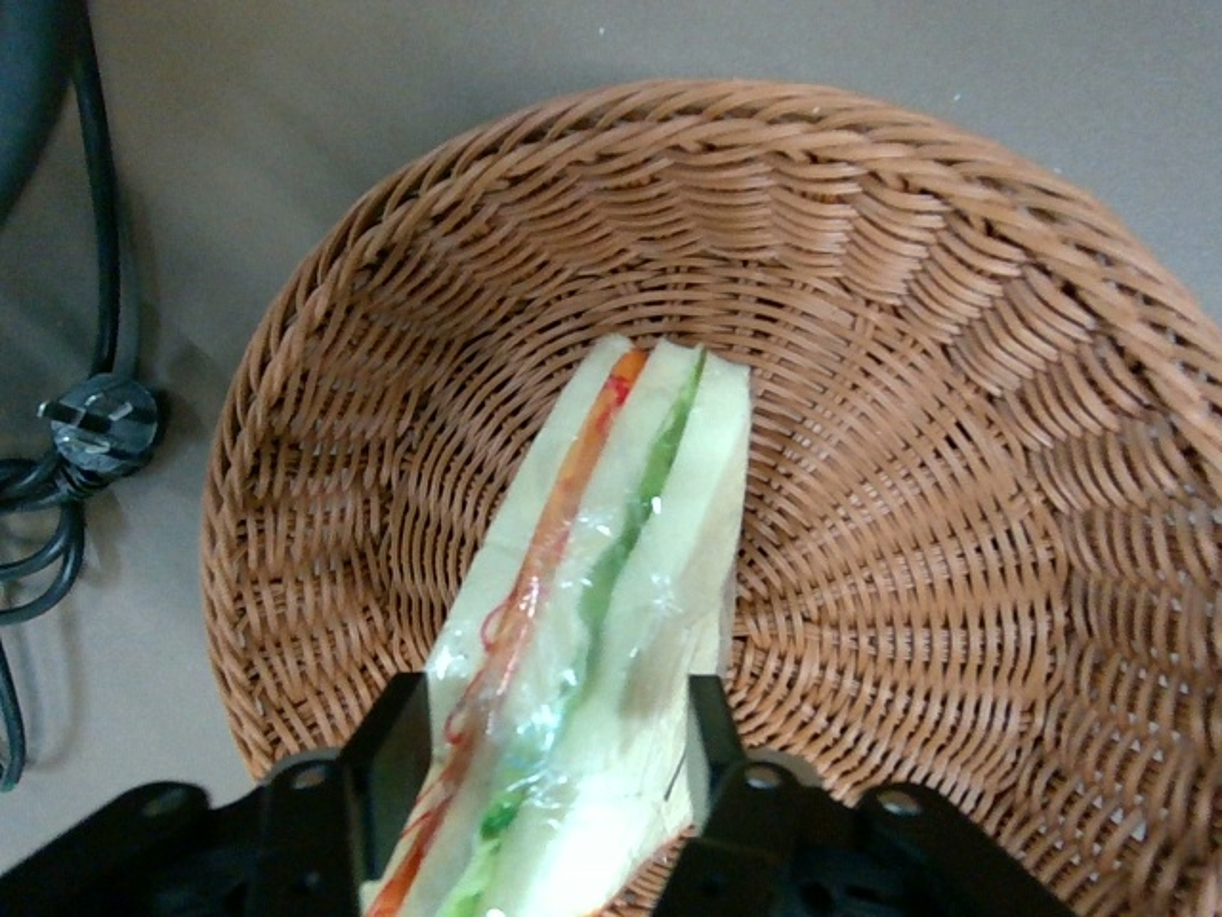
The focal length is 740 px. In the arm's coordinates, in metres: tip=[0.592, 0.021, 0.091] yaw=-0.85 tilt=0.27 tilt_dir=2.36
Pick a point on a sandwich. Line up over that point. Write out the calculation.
Sandwich: at (621, 554)
Spot straight below the gripper: (561, 705)
Offset right in the image ≈ 0.011 m
Offset up in the image ≈ 0.032 m
Image right, in the arm's axes = (cos(yaw), sin(yaw)) = (cos(-0.85), sin(-0.85)) = (0.660, -0.751)
Image up, in the arm's axes = (-sin(yaw), cos(yaw)) = (0.751, 0.660)
Move = offset right × image right + offset up × image up = 0.011 × (0.660, -0.751) + 0.032 × (0.751, 0.660) = (0.031, 0.013) m
Goal = tip + move = (0.592, 0.021) + (0.031, 0.013) = (0.623, 0.034) m
Distance to move = √(0.031² + 0.013²) = 0.034 m
Lined up before the move (within 0.02 m)? 0.034 ≥ 0.02, so no
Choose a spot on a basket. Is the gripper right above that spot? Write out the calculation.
Basket: at (917, 383)
Spot straight below the gripper: (561, 705)
Offset right in the image ≈ 0.079 m
Offset up in the image ≈ 0.067 m
Image right, in the arm's axes = (cos(yaw), sin(yaw)) = (cos(-0.85), sin(-0.85)) = (0.660, -0.751)
Image up, in the arm's axes = (-sin(yaw), cos(yaw)) = (0.751, 0.660)
Move = offset right × image right + offset up × image up = 0.079 × (0.660, -0.751) + 0.067 × (0.751, 0.660) = (0.102, -0.015) m
Goal = tip + move = (0.592, 0.021) + (0.102, -0.015) = (0.694, 0.006) m
Distance to move = √(0.102² + (-0.015)²) = 0.103 m
Lined up (within 0.02 m)? 0.103 ≥ 0.02, so no
